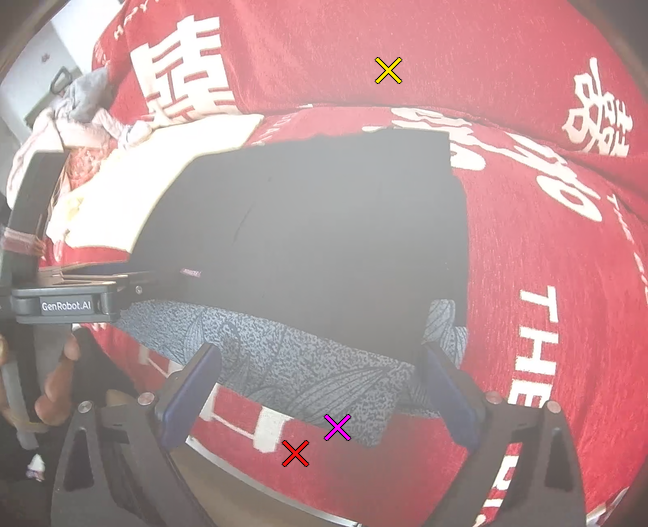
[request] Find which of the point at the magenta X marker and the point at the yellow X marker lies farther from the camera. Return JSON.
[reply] {"value": "point at the yellow X marker"}
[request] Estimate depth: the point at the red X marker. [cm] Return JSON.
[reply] {"value_cm": 13.0}
